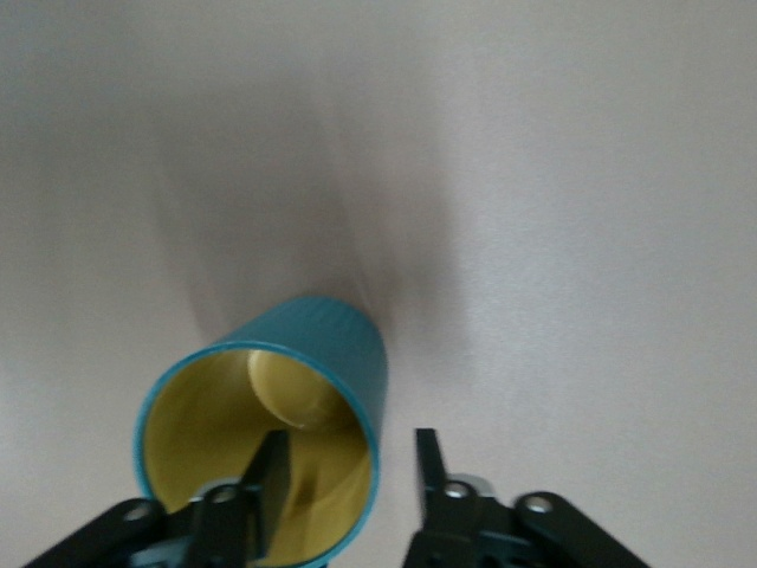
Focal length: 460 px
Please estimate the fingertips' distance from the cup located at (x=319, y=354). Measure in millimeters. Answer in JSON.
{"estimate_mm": 43}
